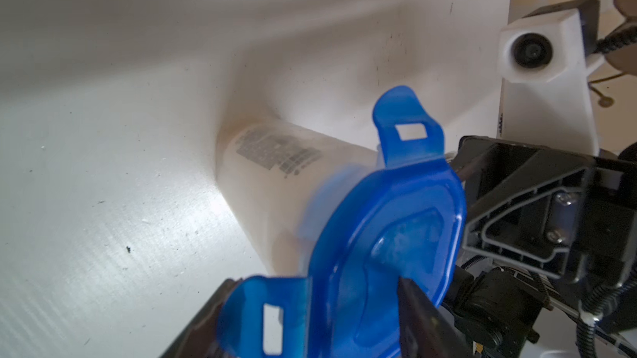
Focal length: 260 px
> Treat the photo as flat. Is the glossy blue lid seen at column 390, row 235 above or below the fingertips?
above
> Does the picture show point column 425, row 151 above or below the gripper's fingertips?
above
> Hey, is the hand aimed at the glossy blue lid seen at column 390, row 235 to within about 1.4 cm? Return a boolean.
false
